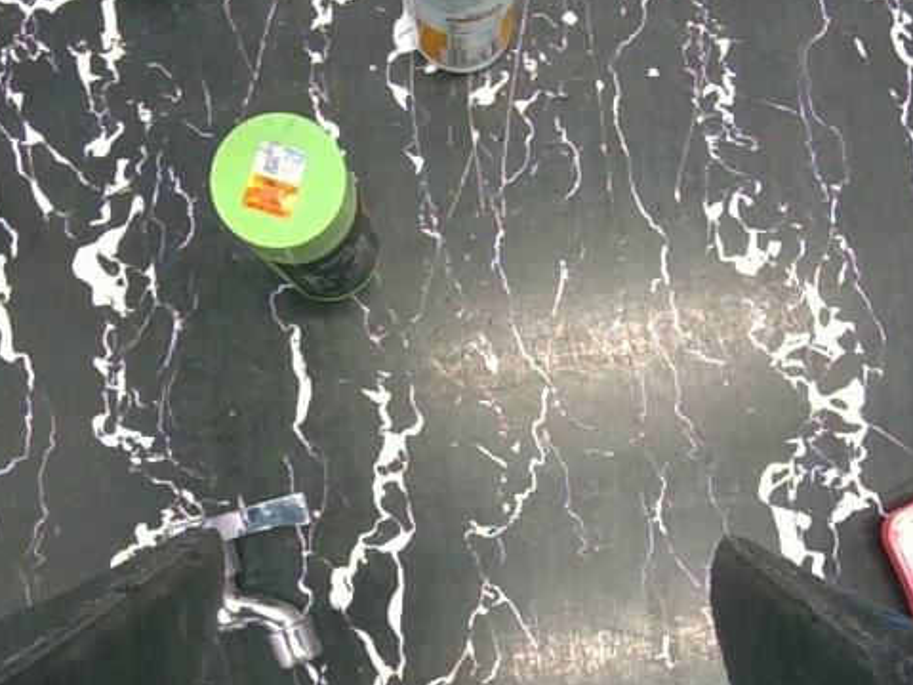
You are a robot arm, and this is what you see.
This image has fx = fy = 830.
With respect to the fingertips, the orange label @ (269, 197) shows up on the left side of the frame.
To line up with the chrome tap @ (275, 617), the gripper should sidestep left.
the on-screen vertical direction for getting the chrome tap @ (275, 617) to the orange label @ (269, 197) is up
